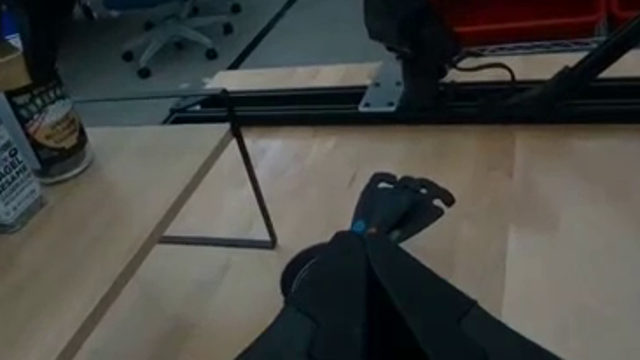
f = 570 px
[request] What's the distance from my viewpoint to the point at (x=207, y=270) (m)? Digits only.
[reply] 0.577
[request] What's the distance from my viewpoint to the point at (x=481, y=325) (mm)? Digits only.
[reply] 70
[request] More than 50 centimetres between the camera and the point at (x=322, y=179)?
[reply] Yes
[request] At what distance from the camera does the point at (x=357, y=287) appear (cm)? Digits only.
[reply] 8.2
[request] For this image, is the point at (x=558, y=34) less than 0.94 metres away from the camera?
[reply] No
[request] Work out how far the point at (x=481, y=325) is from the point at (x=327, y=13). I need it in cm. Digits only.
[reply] 353.1
